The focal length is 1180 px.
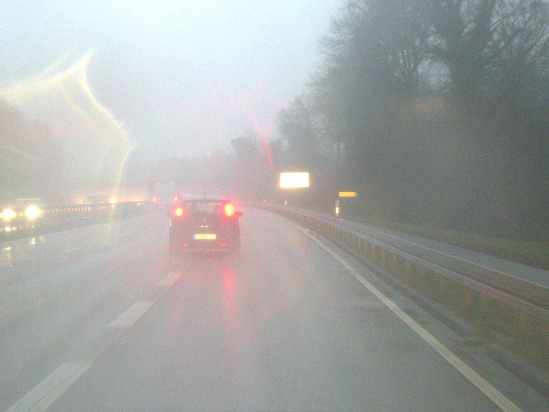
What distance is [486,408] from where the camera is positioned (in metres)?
8.28

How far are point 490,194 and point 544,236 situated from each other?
13716mm

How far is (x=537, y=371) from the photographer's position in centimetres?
998

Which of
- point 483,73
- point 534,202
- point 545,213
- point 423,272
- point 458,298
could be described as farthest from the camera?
point 483,73

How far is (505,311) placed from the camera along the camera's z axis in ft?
47.4

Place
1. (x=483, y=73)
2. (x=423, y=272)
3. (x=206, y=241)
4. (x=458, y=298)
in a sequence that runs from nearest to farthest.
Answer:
1. (x=458, y=298)
2. (x=423, y=272)
3. (x=206, y=241)
4. (x=483, y=73)

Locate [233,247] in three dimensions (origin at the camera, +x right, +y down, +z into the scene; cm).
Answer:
(-92, 91, 2617)

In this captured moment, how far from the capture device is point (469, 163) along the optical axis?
165 feet

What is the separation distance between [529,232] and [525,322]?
86.6 feet

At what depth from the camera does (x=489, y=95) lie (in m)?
64.0

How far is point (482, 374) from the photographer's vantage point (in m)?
10.1

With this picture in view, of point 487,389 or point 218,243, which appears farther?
point 218,243

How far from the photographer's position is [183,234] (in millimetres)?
26133

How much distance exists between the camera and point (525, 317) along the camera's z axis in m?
13.7

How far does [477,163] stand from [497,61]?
14.4 m

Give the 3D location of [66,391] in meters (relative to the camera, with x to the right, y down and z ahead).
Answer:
(-1.59, 1.40, 8.95)

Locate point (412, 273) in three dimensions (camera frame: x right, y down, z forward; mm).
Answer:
(2464, 1185, 20978)

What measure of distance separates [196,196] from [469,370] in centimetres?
1639

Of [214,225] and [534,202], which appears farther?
[534,202]

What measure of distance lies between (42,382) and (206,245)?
16.9m

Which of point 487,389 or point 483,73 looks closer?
point 487,389

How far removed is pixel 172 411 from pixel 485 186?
43203mm

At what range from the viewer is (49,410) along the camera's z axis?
26.7 feet
